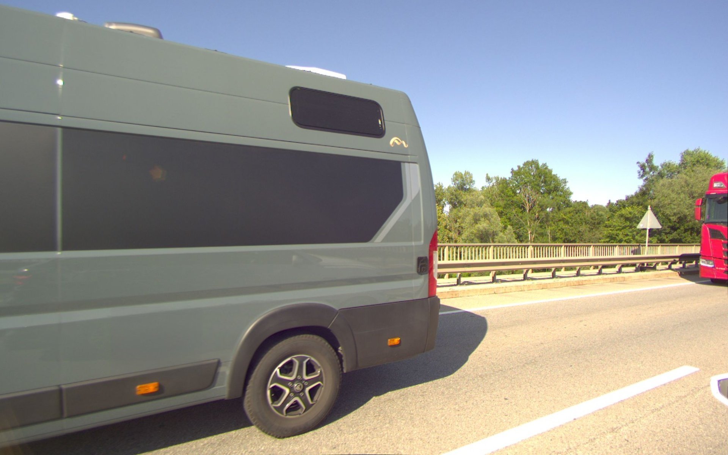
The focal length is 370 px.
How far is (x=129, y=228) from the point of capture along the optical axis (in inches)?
85.3

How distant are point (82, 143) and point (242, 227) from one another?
38.4 inches

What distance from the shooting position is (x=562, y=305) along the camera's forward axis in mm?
7742

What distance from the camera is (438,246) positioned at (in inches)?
132

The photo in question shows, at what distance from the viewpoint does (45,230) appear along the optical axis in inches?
78.9

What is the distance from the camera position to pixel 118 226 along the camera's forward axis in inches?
84.5

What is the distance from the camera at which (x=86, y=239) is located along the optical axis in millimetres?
2078

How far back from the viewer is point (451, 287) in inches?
135

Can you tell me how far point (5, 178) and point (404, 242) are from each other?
2.55 m

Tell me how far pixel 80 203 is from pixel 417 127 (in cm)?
252

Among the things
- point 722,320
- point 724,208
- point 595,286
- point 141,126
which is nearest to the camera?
point 141,126

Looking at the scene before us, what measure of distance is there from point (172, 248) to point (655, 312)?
8485 millimetres

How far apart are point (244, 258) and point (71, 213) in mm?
958

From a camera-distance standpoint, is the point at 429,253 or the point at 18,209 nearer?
the point at 18,209

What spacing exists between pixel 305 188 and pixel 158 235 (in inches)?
39.2

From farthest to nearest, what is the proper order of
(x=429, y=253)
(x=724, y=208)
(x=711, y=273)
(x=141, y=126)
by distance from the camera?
1. (x=724, y=208)
2. (x=711, y=273)
3. (x=429, y=253)
4. (x=141, y=126)

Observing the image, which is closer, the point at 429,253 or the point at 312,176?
the point at 312,176

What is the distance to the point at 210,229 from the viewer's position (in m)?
2.41

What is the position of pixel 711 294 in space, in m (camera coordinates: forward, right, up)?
(9.34, 8.62, -1.54)

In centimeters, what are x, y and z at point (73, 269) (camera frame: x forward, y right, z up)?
(205, -161, -20)

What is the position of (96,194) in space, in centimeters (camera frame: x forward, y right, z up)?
(212, -153, 19)

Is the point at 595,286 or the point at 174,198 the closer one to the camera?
the point at 174,198

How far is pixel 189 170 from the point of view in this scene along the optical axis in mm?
2342
